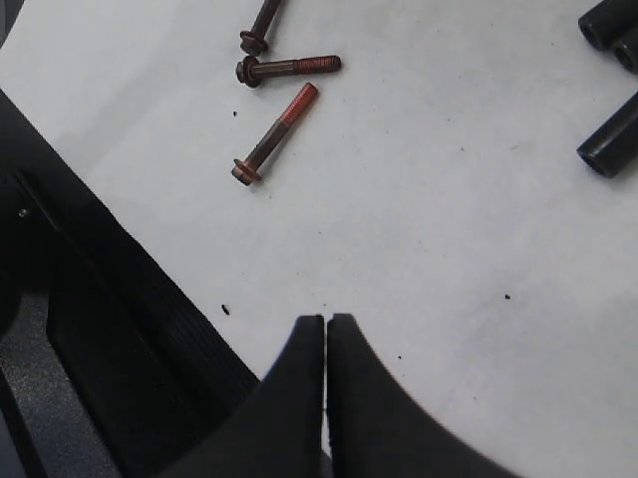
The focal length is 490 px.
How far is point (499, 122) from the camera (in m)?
0.233
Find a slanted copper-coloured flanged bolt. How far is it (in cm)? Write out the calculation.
Position in the image: (244, 169)
Endpoints: (238, 180), (317, 95)
Span in the image = sqrt((317 - 238)**2 + (180 - 95)**2) = 116 px
Physical span ~ 7.2 cm
Depth = focal length * physical span / span in the image = 490 * 7.2 / 116 = 30.4 cm
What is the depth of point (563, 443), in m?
0.187
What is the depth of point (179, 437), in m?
0.285
